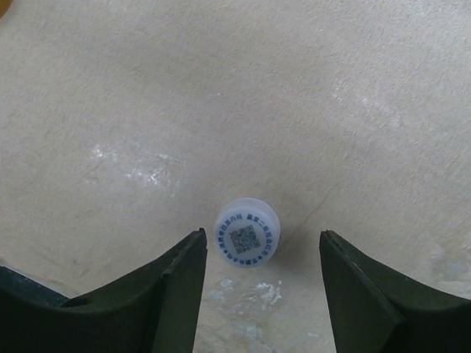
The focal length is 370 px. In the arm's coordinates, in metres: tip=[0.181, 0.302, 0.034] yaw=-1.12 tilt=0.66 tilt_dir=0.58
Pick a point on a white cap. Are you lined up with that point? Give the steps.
White cap: at (246, 230)
Where the gripper would land if lowered straight down: (266, 233)
Error right in the image ≈ -0.009 m
Error up in the image ≈ 0.001 m
Image right, in the arm's axes = (cos(yaw), sin(yaw)) = (cos(-1.12), sin(-1.12)) = (0.436, -0.900)
Image up, in the arm's axes = (-sin(yaw), cos(yaw)) = (0.900, 0.436)
Move = error right · image right + error up · image up = -0.009 · (0.436, -0.900) + 0.001 · (0.900, 0.436) = (-0.003, 0.009) m
Target = tip + move = (0.181, 0.302) + (-0.003, 0.009) = (0.178, 0.311) m
Length of the move = √((-0.003)² + 0.009²) = 0.009 m
Lined up (within 0.02 m)? 0.009 < 0.02, so yes
